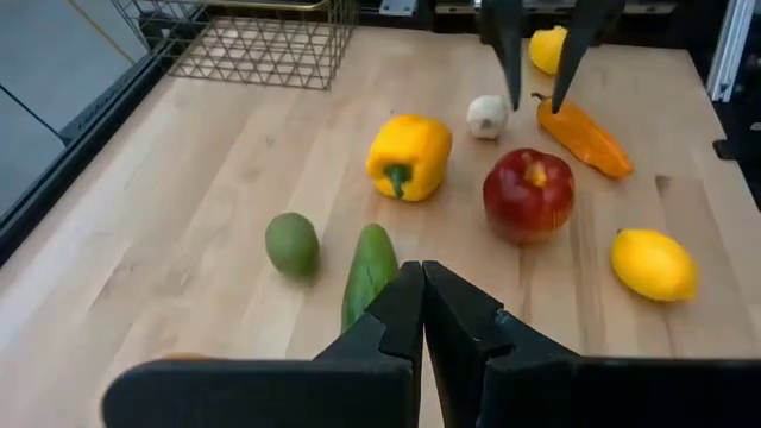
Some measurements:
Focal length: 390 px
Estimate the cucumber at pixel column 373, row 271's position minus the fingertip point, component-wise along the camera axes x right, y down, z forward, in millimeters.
(-18, 24, 202)

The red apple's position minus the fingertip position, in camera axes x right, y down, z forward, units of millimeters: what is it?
(107, -50, 198)

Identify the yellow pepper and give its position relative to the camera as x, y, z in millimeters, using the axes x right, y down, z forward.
(24, -62, 348)

